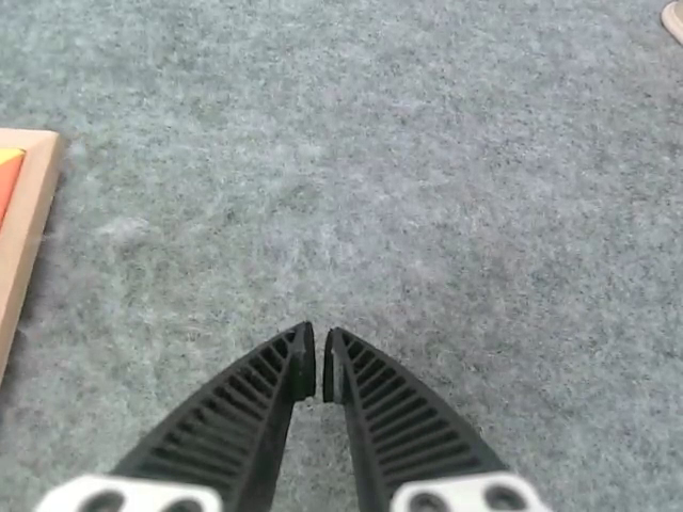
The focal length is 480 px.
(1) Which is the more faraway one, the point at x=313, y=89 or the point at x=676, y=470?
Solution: the point at x=313, y=89
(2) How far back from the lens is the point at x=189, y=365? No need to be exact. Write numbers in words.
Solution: seventeen centimetres
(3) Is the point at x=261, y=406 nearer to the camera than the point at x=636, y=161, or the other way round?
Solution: the point at x=261, y=406
